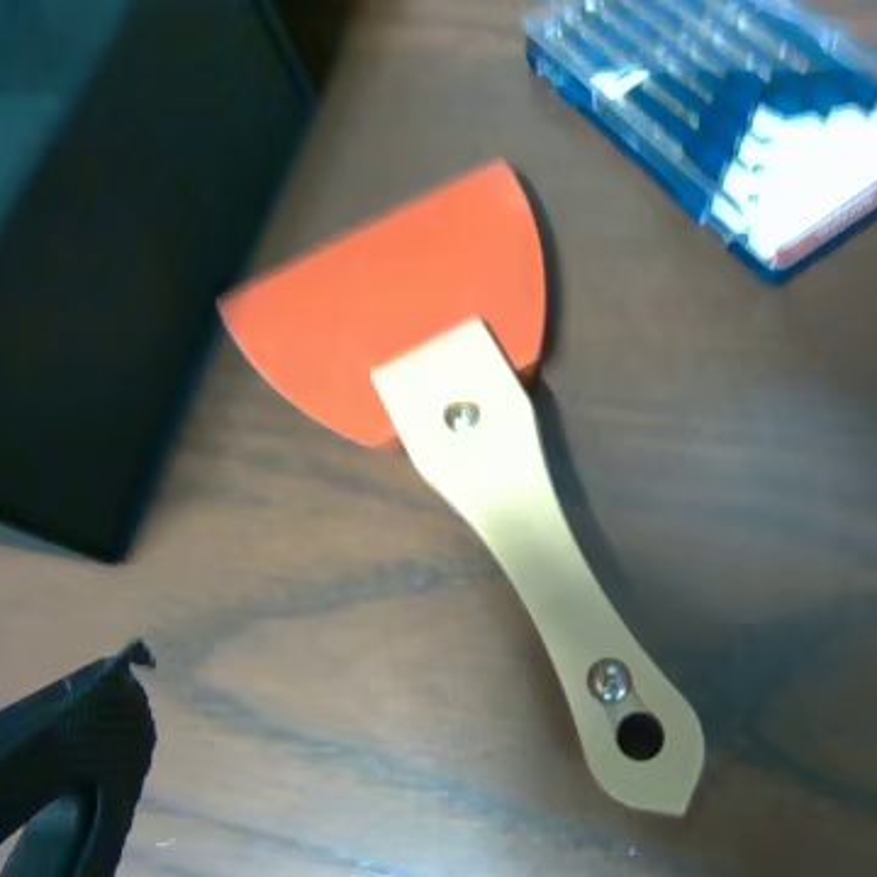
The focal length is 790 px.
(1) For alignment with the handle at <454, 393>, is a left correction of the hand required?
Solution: Yes.
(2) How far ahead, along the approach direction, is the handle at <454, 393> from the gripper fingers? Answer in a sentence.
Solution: Projected onto the approach axis, the distance from the fingertips to the handle at <454, 393> comes to 4.8 inches.
